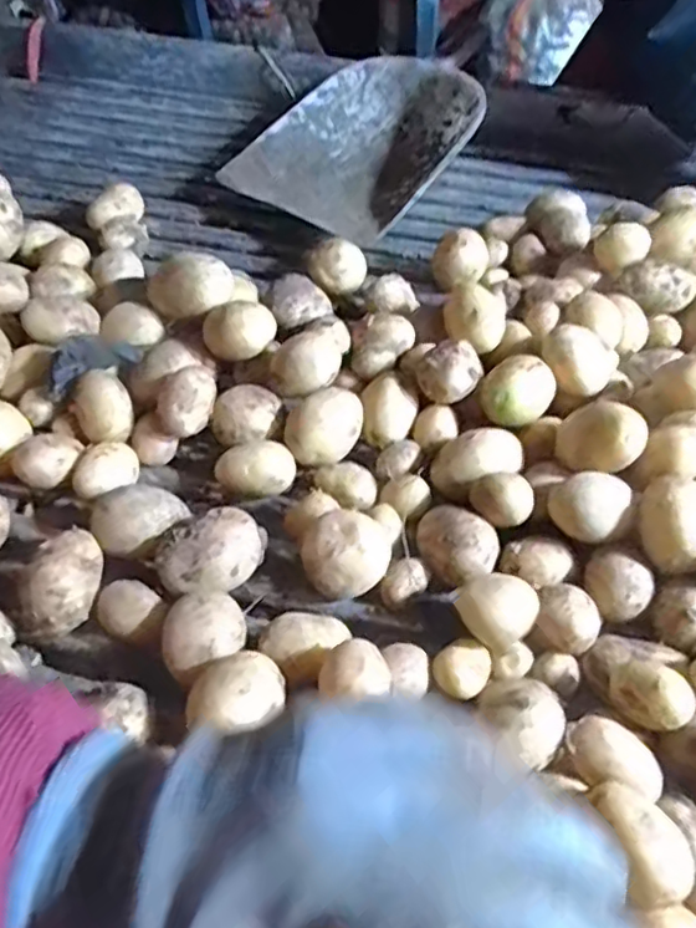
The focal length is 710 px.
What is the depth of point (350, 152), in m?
0.662
